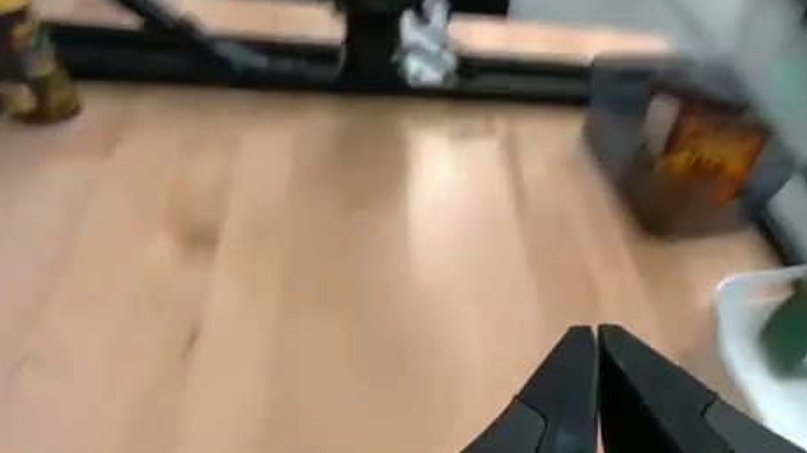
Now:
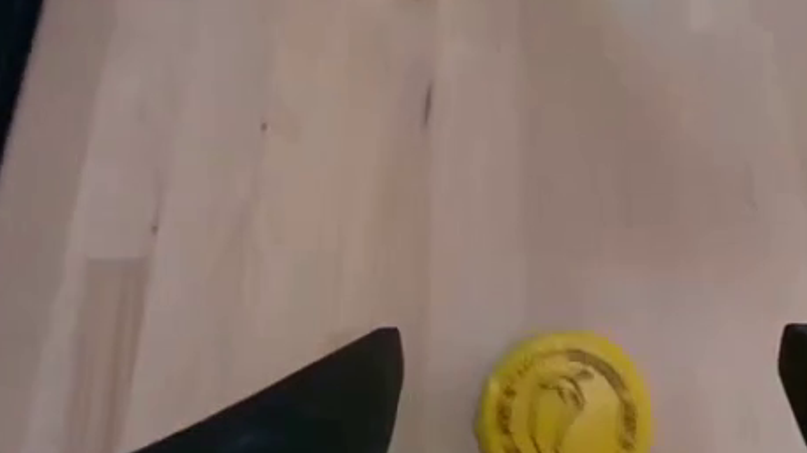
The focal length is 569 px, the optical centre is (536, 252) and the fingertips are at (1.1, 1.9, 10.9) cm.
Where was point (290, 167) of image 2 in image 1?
[41, 401]
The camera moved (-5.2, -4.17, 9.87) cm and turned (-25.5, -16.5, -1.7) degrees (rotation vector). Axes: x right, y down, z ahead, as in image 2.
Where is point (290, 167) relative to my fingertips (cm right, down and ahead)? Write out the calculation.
Same point in image 1: (41, 401)
Lens distortion: small, but the point shifts too little to triangulate reliably
Depth ≈ 29.3 cm
Right of the camera = (x - centre x) * depth / focal length = (290 - 536) * 29.3 / 569 = -12.7 cm
Down from the camera = (y - centre y) * depth / focal length = (167 - 252) * 29.3 / 569 = -4.4 cm
Offset = (right, down, depth) - fingertips = (-12.7, -4.4, 29.3) - (1.1, 1.9, 10.9) = (-13.8, -6.3, 18.4) cm
Between the fingers? no
